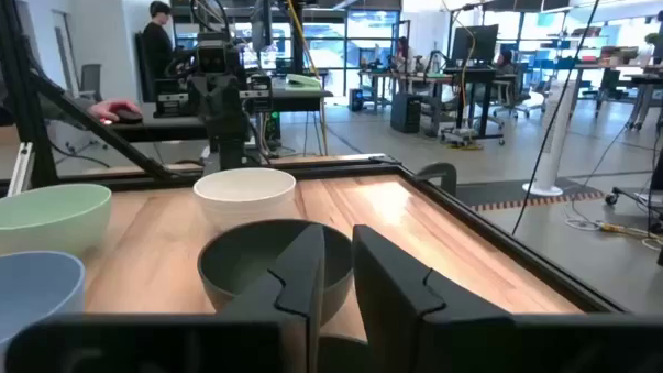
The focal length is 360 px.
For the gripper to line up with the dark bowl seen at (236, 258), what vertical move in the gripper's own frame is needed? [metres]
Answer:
down: 0.162
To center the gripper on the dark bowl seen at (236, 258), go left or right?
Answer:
left
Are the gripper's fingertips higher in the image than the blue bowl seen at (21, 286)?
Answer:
yes
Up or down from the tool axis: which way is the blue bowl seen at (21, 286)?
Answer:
down
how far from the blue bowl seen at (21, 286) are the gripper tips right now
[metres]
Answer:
0.397
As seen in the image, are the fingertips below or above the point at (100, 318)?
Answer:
above
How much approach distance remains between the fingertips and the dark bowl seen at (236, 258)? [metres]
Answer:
0.236
